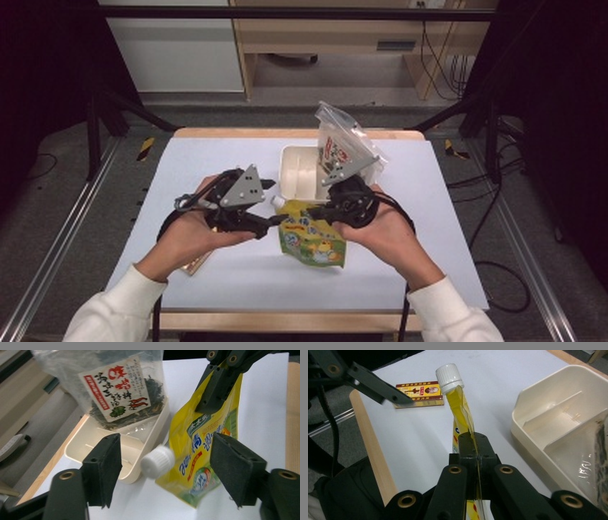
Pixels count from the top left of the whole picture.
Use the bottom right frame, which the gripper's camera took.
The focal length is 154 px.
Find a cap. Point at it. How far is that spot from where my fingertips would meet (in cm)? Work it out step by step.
Where the fingertips would meet: at (469, 443), depth ≈ 11.2 cm
Cap: at (450, 376), depth ≈ 10.2 cm
Ahead = object depth − fingertip depth = 10.2 − 11.2 = -1.0 cm
Right of the fingertips ≈ -1.4 cm
Down from the fingertips ≈ -4.5 cm
Distance = √(ahead² + right² + down²) = √((-1.0)² + (-1.4)² + (-4.5)²) = 4.8 cm
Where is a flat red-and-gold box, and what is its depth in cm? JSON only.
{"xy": [419, 394], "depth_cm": 35.7}
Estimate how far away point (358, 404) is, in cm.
41.4
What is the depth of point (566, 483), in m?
0.22
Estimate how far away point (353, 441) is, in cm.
109.8
